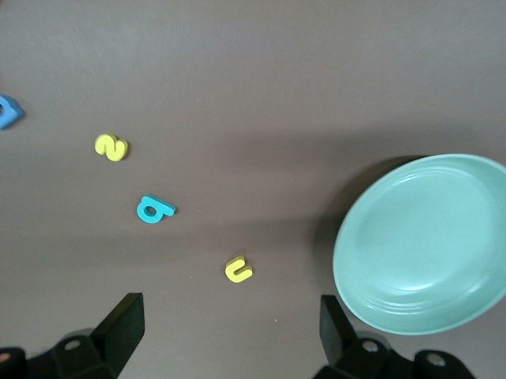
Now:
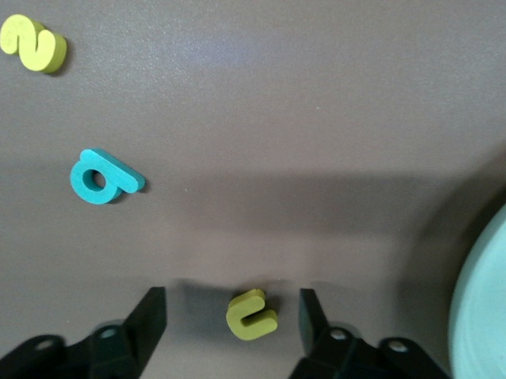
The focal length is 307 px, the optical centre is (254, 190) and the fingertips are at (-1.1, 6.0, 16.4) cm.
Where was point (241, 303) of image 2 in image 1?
[232, 263]
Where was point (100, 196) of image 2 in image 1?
[154, 219]
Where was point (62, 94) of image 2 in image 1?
[128, 169]
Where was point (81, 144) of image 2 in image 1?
[139, 192]
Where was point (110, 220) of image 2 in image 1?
[159, 230]
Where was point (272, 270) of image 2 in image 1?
[248, 245]
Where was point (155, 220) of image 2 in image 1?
[183, 227]
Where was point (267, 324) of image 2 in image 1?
[247, 273]
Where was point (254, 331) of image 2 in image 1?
[240, 277]
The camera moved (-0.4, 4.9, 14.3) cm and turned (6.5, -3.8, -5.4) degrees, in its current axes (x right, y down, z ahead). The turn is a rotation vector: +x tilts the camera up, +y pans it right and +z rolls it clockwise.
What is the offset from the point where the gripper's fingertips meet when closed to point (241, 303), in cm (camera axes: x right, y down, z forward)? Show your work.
In image 1: (232, 263)
Lens distortion: small
Without the rotation = (232, 263) rotated by (-6.5, 3.8, 5.4) degrees = (243, 299)
Disparity in y = 299 − 303 = -4 px, too small to triangulate
Depth by eye ≈ 15.8 cm
Right of the camera = (x − centre x) × depth / focal length = (241 − 254) × 15.8 / 307 = -0.7 cm
Down from the camera = (y − centre y) × depth / focal length = (303 − 190) × 15.8 / 307 = 5.8 cm
Offset = (right, down, depth) − fingertips = (-0.7, 5.8, 15.8) − (-1.1, 6.0, 16.4) = (0.4, -0.2, -0.6) cm
Is that point where the fingertips would close? yes
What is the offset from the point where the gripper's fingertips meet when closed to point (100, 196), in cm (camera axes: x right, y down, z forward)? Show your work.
In image 1: (154, 219)
Lens distortion: small
Without the rotation = (154, 219) rotated by (-6.5, 3.8, 5.4) degrees = (171, 245)
Disparity in x = 171 − 100 = 71 px
Pixels from centre = 171 − 254 = -83 px
Depth = (focal length × move right − pixels from centre × move ahead) / disparity = (307 × (-0.4) − (-83) × 14.3) / 71 = (-122.8 − (-1186.9)) / 71 = 1064.1 / 71 = 15.0 cm
Right of the camera = (x − centre x) × depth / focal length = (100 − 254) × 15.0 / 307 = -7.5 cm
Down from the camera = (y − centre y) × depth / focal length = (196 − 190) × 15.0 / 307 = 0.3 cm
Offset = (right, down, depth) − fingertips = (-7.5, 0.3, 15.0) − (-1.1, 6.0, 16.4) = (-6.4, -5.7, -1.4) cm
Is that point where the fingertips would close? no
